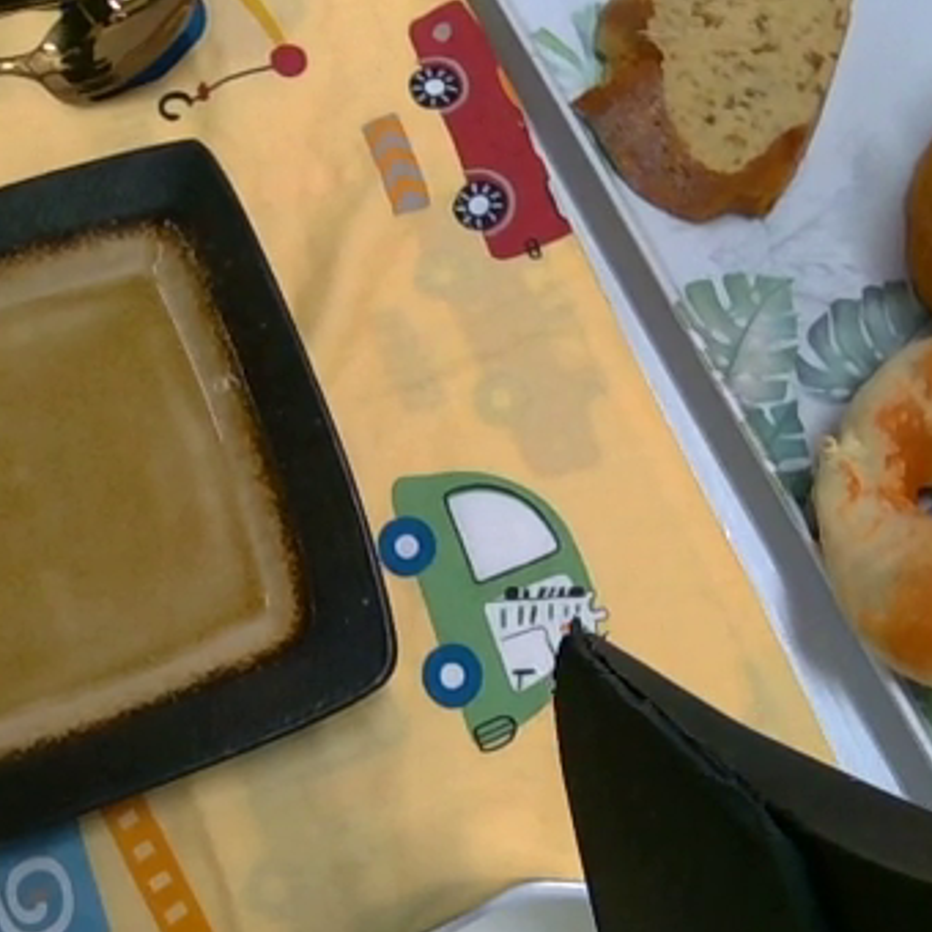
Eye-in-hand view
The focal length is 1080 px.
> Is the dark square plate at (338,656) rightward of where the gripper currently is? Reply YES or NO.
YES
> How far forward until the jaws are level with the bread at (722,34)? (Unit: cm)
Around 26.6 centimeters forward.
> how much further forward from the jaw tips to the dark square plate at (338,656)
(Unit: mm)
About 86 millimeters.
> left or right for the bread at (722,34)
Right, judging by the image.
